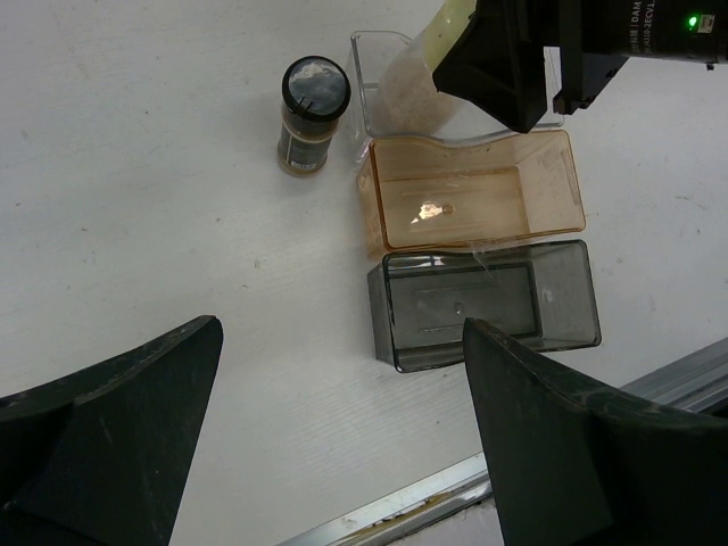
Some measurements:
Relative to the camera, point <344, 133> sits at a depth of 375mm.
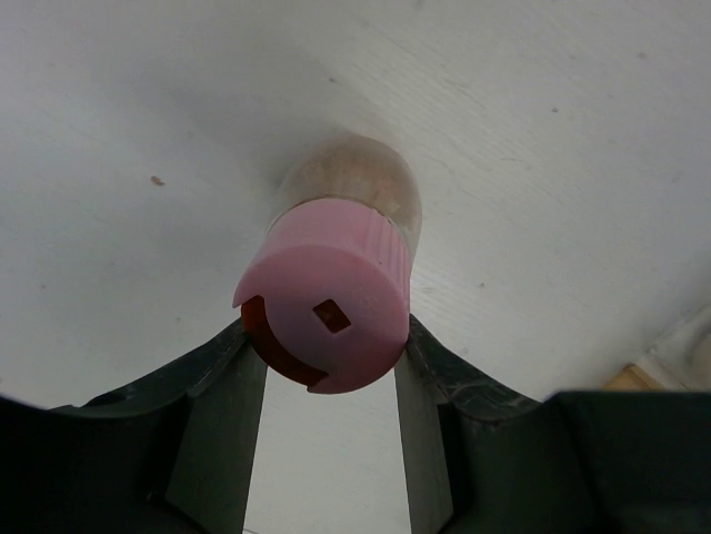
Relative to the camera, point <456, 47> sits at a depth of 206mm.
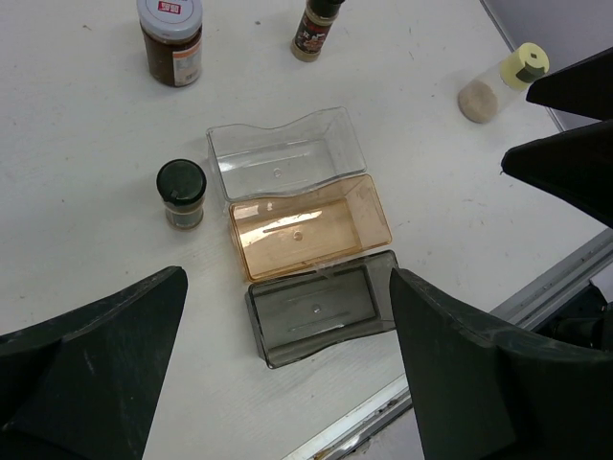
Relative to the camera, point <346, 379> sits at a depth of 423mm.
